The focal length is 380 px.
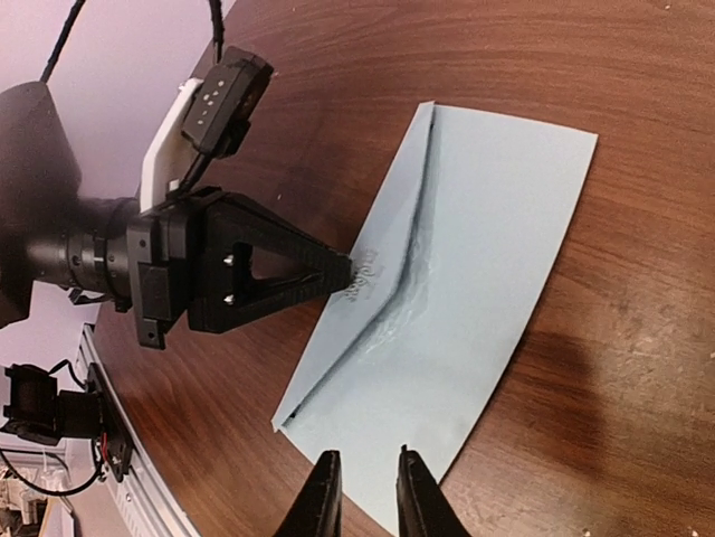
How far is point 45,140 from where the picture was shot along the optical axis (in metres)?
0.13

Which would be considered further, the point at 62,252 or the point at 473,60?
the point at 473,60

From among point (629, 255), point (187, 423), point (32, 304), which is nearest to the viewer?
point (629, 255)

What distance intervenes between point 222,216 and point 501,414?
0.508ft

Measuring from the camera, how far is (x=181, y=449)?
283mm

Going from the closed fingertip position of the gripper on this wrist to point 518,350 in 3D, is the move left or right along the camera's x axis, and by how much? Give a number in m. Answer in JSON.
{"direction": "right", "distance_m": 0.067}

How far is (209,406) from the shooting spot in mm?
271

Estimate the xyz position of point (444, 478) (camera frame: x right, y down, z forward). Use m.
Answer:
(0.038, 0.100, 0.157)

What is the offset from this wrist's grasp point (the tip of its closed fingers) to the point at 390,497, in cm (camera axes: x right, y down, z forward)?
(1.2, 6.3, 7.6)

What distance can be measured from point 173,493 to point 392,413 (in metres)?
0.26

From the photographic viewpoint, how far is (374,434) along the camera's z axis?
0.18m

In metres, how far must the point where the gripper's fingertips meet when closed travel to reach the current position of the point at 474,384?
0.08

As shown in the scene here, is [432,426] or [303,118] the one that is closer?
[432,426]

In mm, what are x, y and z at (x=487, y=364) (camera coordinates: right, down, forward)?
(56, 44, 160)

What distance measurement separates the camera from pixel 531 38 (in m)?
0.18

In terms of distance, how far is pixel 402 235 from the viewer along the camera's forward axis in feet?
0.66

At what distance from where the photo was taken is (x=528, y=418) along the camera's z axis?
5.67 inches

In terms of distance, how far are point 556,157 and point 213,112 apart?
164 mm

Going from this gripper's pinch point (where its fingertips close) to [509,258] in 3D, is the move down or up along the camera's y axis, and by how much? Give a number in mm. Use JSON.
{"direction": "up", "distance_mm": 58}

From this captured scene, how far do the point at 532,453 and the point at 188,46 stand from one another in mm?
700

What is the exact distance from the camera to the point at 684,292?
11.7 centimetres

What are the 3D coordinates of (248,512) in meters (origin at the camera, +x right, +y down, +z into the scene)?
(-0.081, 0.175, 0.221)

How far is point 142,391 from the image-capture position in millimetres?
349

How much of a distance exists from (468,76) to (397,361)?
0.17m

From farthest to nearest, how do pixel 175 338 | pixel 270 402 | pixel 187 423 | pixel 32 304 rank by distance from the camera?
pixel 32 304, pixel 175 338, pixel 187 423, pixel 270 402

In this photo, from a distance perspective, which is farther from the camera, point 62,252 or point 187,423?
point 187,423

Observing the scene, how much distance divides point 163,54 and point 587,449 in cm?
70.6
